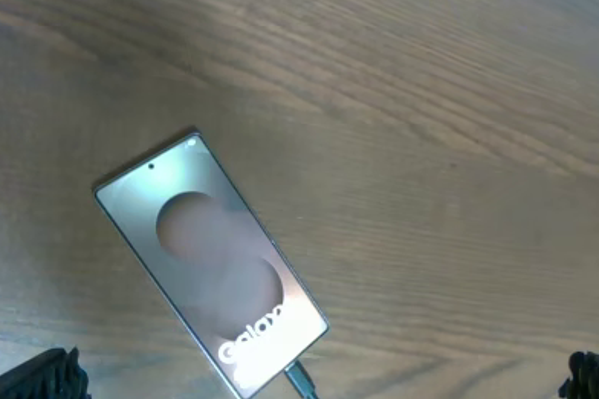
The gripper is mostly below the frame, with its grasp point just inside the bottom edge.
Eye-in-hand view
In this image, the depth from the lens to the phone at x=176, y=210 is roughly 320 millimeters.
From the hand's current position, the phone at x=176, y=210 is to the left.
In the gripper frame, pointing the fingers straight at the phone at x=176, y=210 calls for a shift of 102 millimeters to the left and 72 millimeters down.
